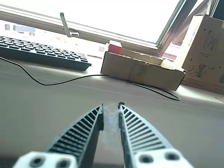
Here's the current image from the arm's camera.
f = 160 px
Next, the distance between point (x=198, y=32) and the cardboard box seen at (x=140, y=70). Reply in plain English.
Answer: The straight-line distance between point (x=198, y=32) and the cardboard box seen at (x=140, y=70) is 0.20 meters.
How far away does the cardboard box seen at (x=140, y=70) sit from the point where this was shot? Reply in plain English.
Answer: The distance from the camera to the cardboard box seen at (x=140, y=70) comes out to 0.34 meters.
Given 0.2 meters, is the keyboard seen at (x=42, y=53) nearer the camera than that? Return a boolean.
Answer: False
Determine whether point (x=195, y=102) is located at a distance greater than 0.5 meters from the camera. Return a boolean.
Answer: False
